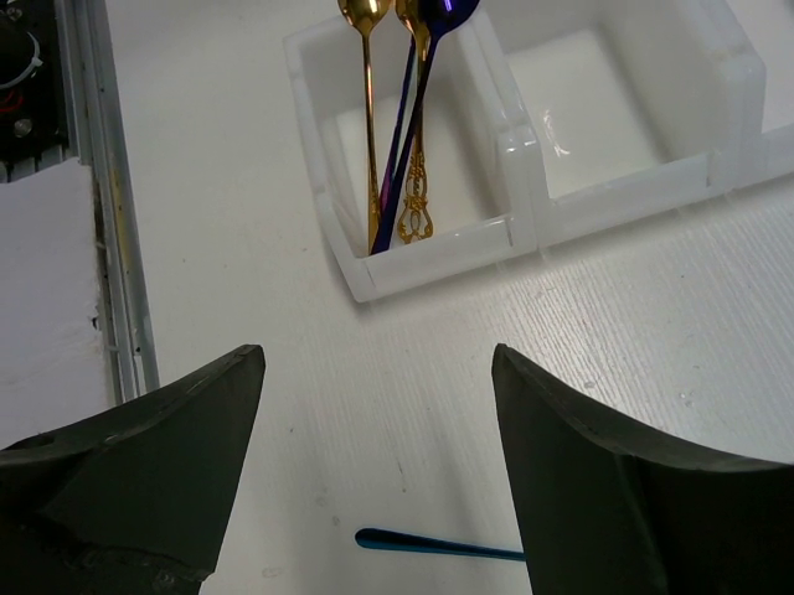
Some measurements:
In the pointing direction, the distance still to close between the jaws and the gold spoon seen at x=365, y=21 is 0.26 metres.
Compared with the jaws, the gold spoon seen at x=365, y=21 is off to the left.
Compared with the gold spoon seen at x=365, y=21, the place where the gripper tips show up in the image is lower.
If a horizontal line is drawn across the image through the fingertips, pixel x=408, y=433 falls below it.
